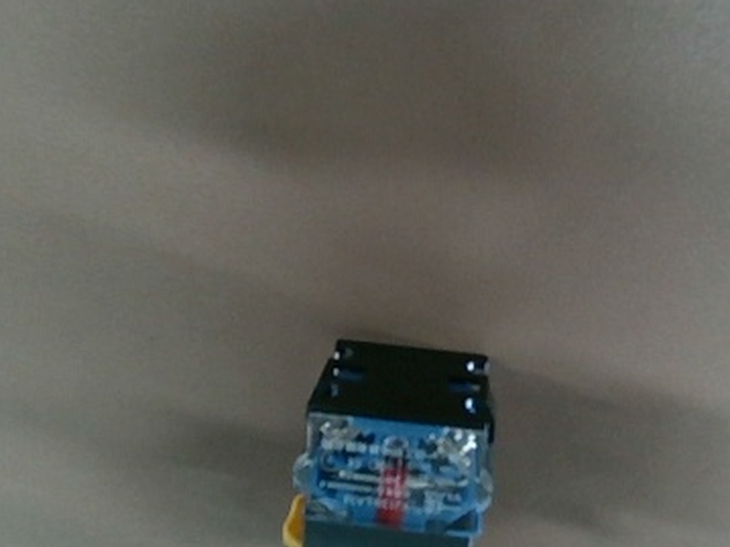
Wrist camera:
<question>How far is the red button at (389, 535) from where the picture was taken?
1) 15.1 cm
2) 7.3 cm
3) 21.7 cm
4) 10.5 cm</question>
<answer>1) 15.1 cm</answer>
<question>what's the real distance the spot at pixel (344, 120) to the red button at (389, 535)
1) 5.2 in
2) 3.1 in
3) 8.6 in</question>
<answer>2) 3.1 in</answer>
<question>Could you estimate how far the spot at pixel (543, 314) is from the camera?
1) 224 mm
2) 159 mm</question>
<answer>2) 159 mm</answer>
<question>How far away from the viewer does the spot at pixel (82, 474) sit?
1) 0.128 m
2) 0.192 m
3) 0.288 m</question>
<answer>2) 0.192 m</answer>
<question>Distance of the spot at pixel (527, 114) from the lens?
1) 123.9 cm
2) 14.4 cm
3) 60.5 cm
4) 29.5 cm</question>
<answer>2) 14.4 cm</answer>
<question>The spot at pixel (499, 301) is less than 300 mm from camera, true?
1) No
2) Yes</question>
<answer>2) Yes</answer>
